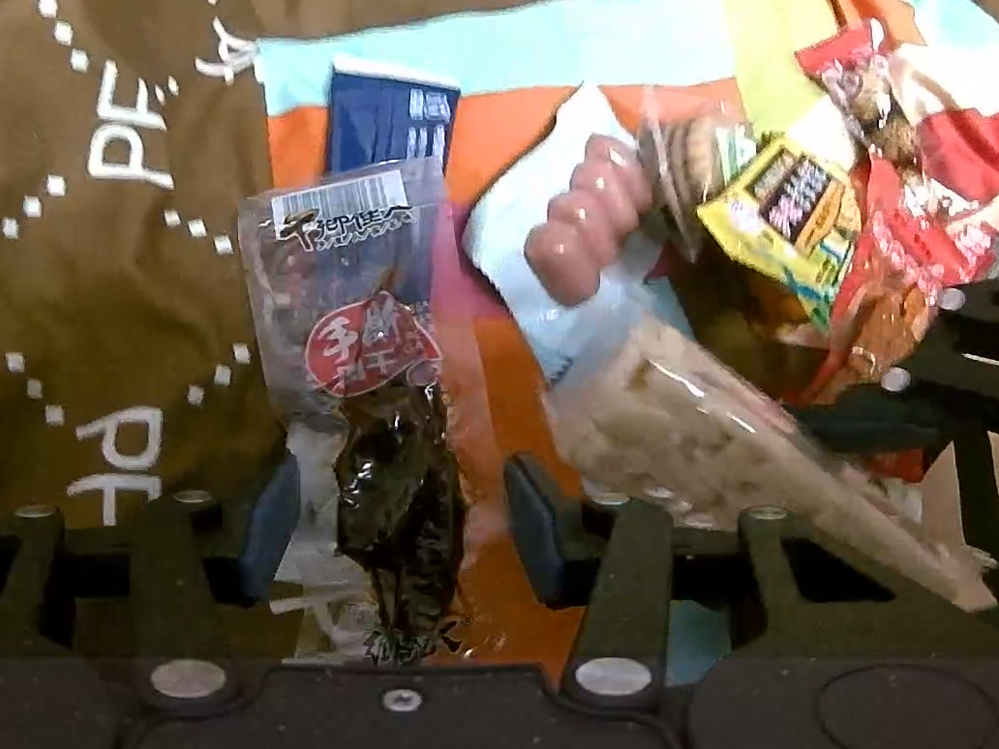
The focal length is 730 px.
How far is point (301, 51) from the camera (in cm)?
25.5
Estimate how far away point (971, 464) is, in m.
0.217
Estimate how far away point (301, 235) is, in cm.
17.4
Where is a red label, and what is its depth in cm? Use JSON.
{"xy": [372, 348], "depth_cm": 16.3}
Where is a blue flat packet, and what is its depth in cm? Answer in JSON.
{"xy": [390, 113], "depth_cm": 23.7}
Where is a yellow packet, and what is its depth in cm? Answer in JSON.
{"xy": [782, 210], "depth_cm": 22.1}
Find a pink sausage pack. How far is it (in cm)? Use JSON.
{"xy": [589, 220], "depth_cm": 23.9}
